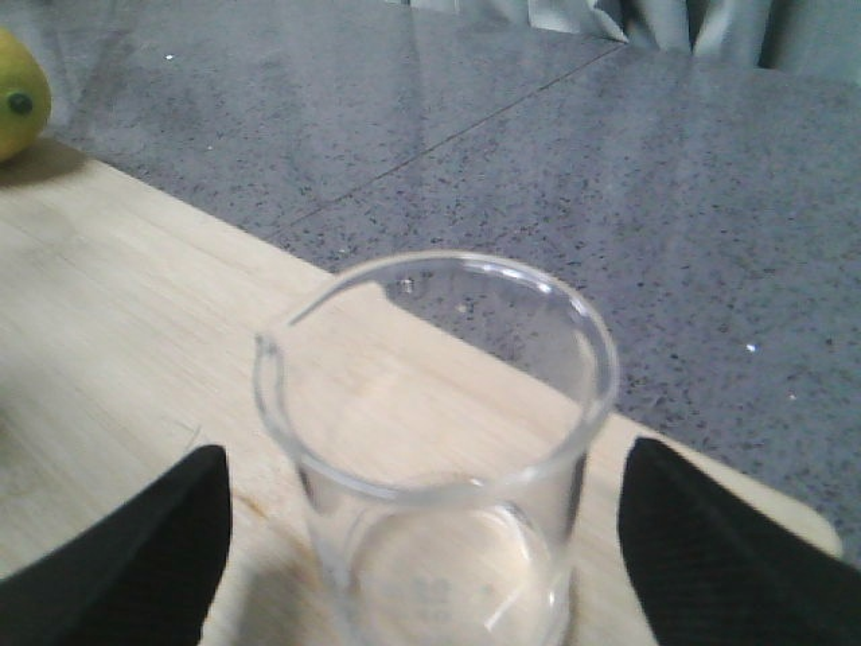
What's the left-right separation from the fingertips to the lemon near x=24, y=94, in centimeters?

15.9 centimeters to the left

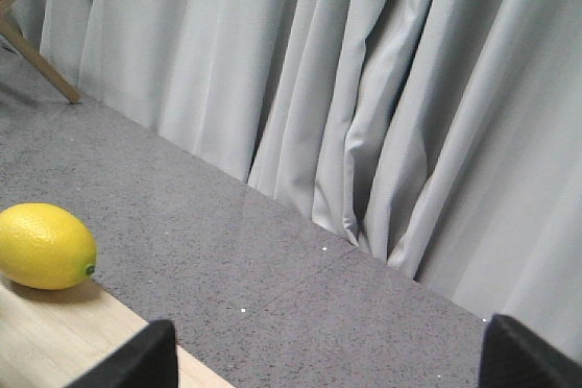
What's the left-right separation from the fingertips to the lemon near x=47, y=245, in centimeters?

21.6 centimeters to the left

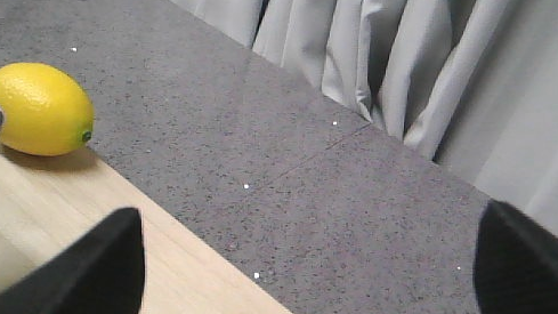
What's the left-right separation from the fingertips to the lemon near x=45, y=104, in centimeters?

19.1 centimeters to the left

